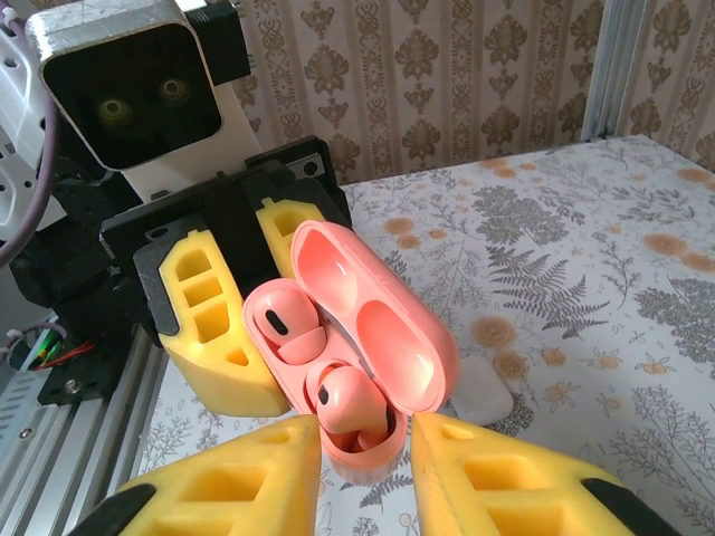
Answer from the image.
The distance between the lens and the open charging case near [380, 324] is 0.11 m.
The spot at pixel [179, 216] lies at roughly 0.16 m from the camera.
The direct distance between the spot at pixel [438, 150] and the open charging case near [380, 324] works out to 0.71 m.
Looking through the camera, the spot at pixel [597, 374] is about 0.36 m away.
